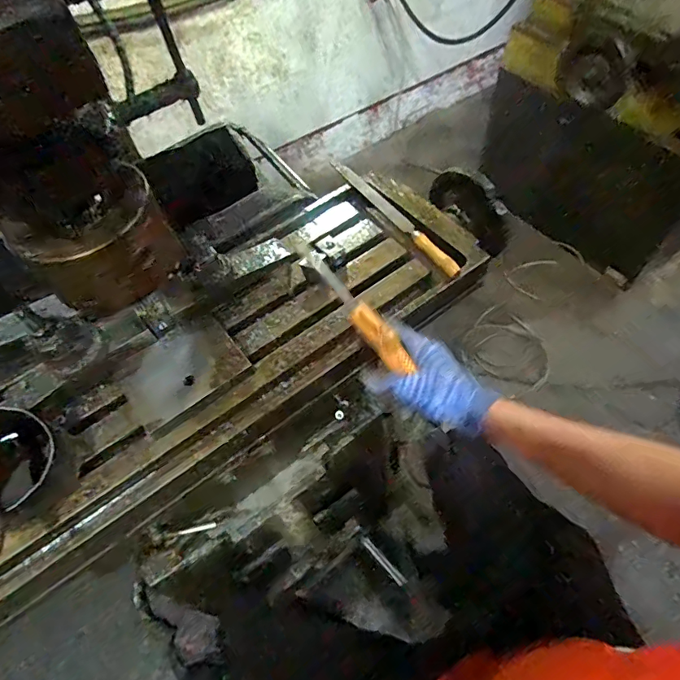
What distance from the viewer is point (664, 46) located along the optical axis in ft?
2.955

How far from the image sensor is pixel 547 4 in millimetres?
1408

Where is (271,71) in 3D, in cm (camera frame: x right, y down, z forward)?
(-24.5, -95.5, 164.6)

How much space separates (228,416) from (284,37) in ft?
5.076

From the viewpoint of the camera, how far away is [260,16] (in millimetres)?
1490

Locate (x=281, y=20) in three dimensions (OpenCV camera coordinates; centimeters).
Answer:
(-19.3, -106.1, 153.5)

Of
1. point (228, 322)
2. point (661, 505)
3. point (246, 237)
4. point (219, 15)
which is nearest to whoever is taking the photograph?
point (661, 505)

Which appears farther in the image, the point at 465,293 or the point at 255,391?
the point at 465,293

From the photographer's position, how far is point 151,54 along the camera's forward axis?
53.86 inches

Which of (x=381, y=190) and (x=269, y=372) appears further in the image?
(x=381, y=190)

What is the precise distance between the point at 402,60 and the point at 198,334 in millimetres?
1763

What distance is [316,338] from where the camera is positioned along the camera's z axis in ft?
1.806

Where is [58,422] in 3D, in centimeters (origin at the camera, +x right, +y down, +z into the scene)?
(-31.0, 9.1, 50.7)

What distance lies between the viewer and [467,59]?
2.061m

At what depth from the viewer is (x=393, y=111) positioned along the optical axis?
2.033m

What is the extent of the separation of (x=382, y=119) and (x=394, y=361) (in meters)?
1.908

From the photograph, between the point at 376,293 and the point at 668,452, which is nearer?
the point at 668,452

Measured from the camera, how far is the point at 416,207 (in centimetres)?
66.3

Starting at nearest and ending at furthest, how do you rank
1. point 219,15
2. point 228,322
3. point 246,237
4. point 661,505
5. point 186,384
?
1. point 661,505
2. point 186,384
3. point 228,322
4. point 246,237
5. point 219,15

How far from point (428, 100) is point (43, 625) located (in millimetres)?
2358

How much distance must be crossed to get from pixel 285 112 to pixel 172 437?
5.366ft

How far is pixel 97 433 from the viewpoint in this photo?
506mm

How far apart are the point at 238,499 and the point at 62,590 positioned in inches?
35.93
